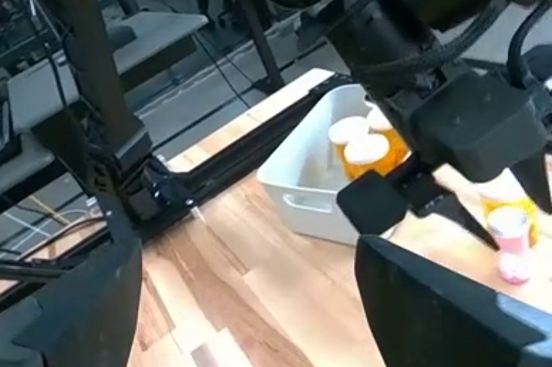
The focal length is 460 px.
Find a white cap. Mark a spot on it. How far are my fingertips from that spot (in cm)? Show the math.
Where the fingertips would meet: at (255, 254), depth: about 10.9 cm
White cap: at (364, 151), depth: about 48.3 cm
Forward = object depth - fingertip depth = 48.3 - 10.9 = 37.4 cm
Right of the fingertips: about 15.1 cm
Down from the fingertips: about -4.4 cm
Total distance = sqrt(forward^2 + right^2 + down^2) = sqrt(37.4^2 + 15.1^2 + (-4.4)^2) = 40.6 cm
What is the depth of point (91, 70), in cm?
50.8
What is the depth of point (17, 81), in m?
1.28
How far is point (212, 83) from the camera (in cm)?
355.0
